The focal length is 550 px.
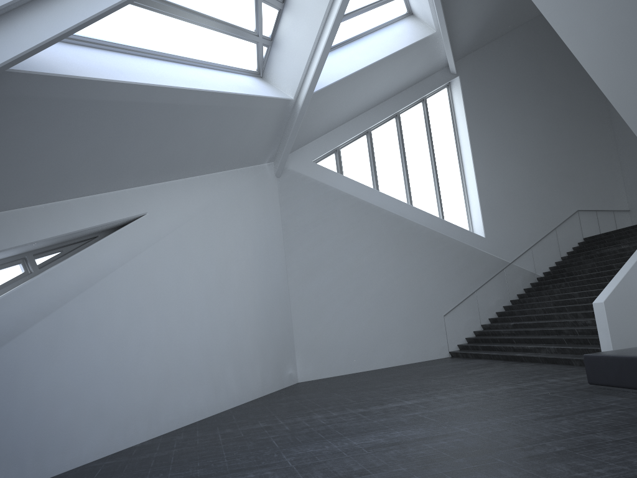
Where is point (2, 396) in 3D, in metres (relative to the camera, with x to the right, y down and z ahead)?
(-3.54, 1.77, 6.18)

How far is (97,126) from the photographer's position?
7575mm

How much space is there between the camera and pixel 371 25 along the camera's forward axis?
52.7 feet

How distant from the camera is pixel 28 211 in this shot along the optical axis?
7.33 m

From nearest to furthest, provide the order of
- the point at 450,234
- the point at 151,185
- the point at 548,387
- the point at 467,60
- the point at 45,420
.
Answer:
1. the point at 45,420
2. the point at 548,387
3. the point at 151,185
4. the point at 450,234
5. the point at 467,60

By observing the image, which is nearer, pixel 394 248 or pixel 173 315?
pixel 173 315

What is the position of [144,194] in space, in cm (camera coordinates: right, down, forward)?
(-304, -78, 965)

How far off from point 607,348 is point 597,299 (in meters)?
0.95

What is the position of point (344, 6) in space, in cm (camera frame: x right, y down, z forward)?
(55, -499, 1184)

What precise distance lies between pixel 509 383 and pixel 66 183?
8.17 m

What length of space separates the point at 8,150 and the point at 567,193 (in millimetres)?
19953

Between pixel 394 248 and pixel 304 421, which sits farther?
pixel 394 248

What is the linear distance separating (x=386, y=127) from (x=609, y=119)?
38.1 feet

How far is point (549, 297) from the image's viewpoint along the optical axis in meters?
16.7

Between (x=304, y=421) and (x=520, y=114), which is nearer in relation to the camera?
(x=304, y=421)

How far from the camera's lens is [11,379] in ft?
20.7

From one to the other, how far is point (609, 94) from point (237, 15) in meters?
8.65

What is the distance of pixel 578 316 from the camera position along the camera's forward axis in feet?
45.7

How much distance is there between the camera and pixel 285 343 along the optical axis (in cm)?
1405

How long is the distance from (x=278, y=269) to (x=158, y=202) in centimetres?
505

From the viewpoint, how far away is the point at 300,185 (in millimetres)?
15622

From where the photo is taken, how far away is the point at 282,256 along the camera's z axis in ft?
48.5

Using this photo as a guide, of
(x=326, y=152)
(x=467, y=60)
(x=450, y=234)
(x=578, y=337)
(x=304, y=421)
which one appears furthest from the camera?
(x=467, y=60)
